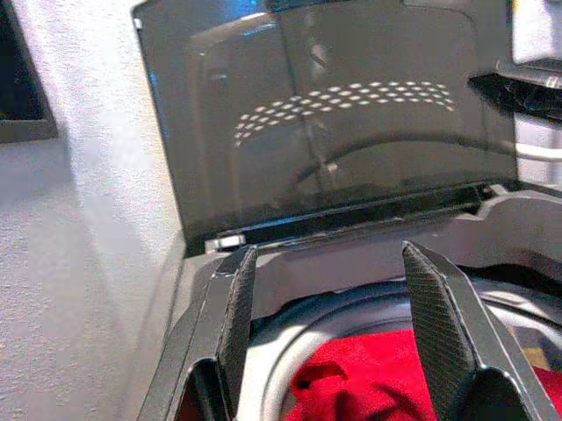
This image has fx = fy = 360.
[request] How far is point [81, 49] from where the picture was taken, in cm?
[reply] Looks like 54.0 centimeters.
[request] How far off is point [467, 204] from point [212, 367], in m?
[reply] Looks like 0.452 meters.
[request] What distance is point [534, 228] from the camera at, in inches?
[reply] Depth: 16.7 inches.
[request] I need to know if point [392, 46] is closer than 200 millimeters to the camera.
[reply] No
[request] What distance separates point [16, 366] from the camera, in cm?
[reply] 35.6 centimeters, roughly.
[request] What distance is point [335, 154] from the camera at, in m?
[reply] Somewhere near 0.448 meters.
